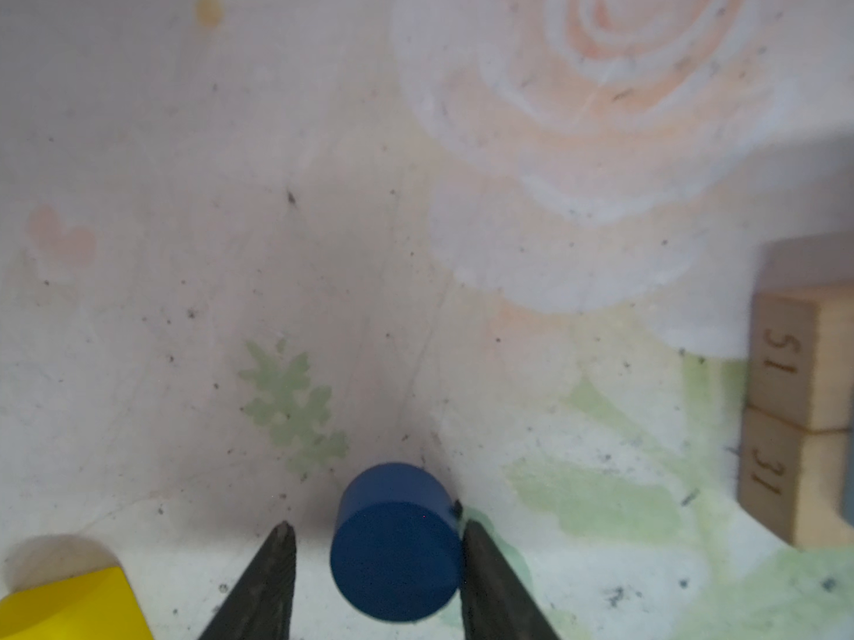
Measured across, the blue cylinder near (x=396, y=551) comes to 28 mm.
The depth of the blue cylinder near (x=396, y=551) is 85 mm.
